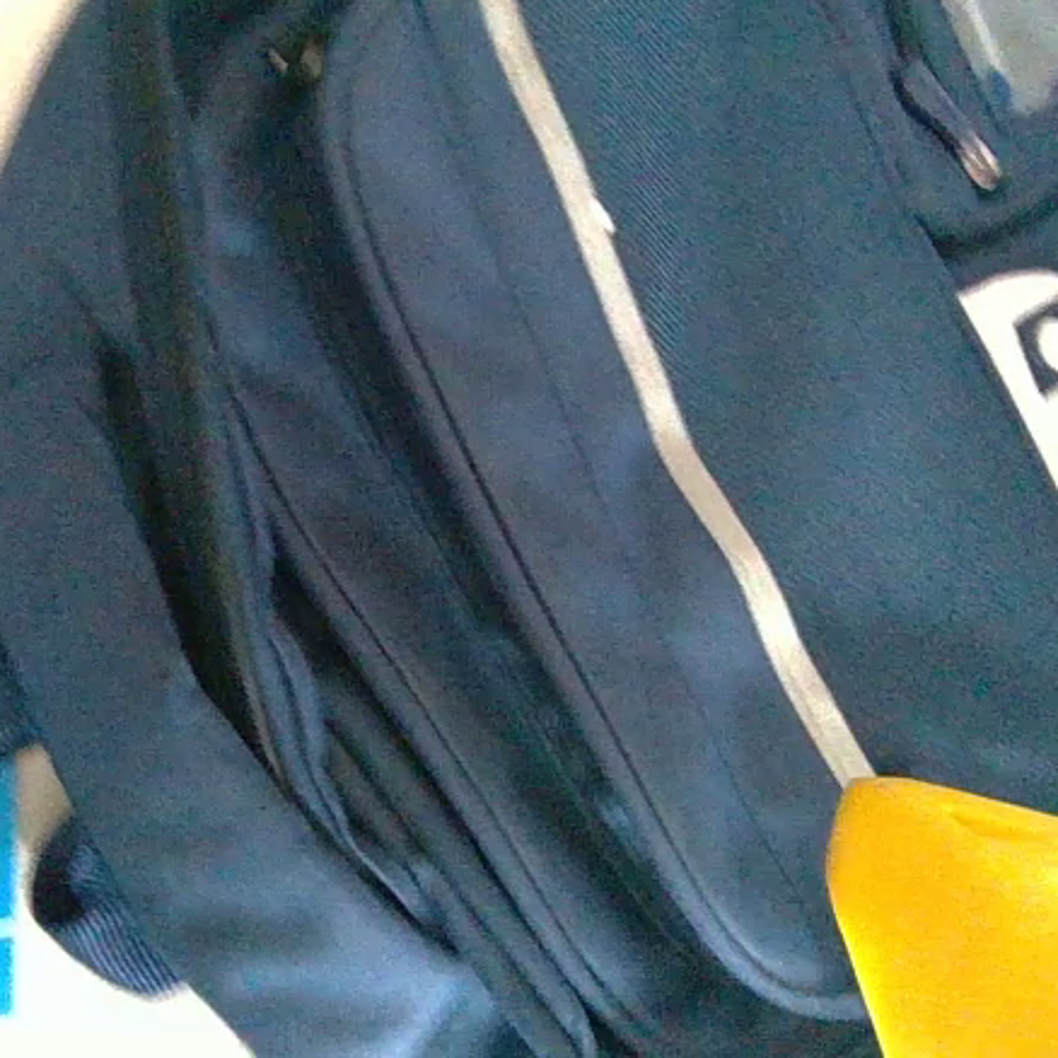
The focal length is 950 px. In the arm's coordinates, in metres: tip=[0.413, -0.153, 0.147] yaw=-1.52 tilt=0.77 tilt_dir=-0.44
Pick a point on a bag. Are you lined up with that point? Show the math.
Bag: pixel (585, 382)
Spot straight below the gripper: (226, 772)
Error right in the picture ≈ 0.072 m
Error up in the picture ≈ 0.074 m
Picture right, in the arm's axes = (cos(yaw), sin(yaw)) = (cos(-1.52), sin(-1.52)) = (0.051, -0.999)
Picture up, in the arm's axes = (-sin(yaw), cos(yaw)) = (0.999, 0.051)
Move = error right * picture right + error up * picture up = 0.072 * (0.051, -0.999) + 0.074 * (0.999, 0.051) = (0.078, -0.068) m
New position = tip + move = (0.413, -0.153) + (0.078, -0.068) = (0.491, -0.221) m
Distance to move = sqrt(0.078^2 + (-0.068)^2) = 0.103 m
Lined up (within 0.02 m)? 0.103 >= 0.02, so no
